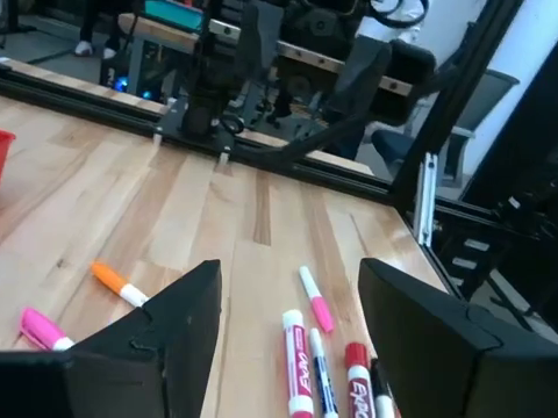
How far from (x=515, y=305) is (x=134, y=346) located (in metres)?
2.640

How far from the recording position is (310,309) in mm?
362

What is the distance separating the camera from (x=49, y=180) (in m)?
0.400

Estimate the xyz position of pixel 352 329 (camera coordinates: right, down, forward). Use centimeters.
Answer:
(6.9, 11.3, 35.7)

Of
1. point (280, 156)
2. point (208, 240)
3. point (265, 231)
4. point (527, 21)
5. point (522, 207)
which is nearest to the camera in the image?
point (208, 240)

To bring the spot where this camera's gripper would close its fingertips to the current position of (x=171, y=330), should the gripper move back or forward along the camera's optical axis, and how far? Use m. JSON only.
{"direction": "back", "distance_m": 0.046}

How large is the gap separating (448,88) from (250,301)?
1.451ft

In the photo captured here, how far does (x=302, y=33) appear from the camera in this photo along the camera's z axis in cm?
30.8

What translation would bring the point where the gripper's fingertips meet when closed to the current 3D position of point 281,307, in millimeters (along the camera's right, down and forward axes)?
(-2, 71, 240)

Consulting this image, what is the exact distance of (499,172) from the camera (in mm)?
2615

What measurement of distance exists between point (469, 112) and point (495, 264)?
1.697m

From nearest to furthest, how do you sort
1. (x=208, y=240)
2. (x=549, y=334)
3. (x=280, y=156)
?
(x=208, y=240), (x=280, y=156), (x=549, y=334)

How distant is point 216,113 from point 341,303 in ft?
1.160

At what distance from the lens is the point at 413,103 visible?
1.023 ft

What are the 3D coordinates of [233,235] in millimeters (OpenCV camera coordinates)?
(-53, 30, 427)

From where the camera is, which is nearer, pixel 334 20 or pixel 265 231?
pixel 334 20

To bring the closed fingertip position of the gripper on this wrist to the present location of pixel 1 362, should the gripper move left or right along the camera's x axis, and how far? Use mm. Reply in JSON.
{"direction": "left", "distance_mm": 30}

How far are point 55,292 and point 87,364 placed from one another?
28.9 cm

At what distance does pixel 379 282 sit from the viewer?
94 millimetres

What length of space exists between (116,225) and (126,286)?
100mm

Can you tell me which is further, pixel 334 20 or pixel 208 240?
pixel 208 240

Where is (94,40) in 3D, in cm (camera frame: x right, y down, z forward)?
(-181.3, -166.2, 359.7)

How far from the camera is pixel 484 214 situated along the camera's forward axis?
0.715m

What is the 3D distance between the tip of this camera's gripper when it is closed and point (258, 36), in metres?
0.222

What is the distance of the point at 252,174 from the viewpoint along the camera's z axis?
58.8 cm

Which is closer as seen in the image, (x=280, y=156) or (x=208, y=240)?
(x=208, y=240)

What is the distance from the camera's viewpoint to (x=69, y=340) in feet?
0.784
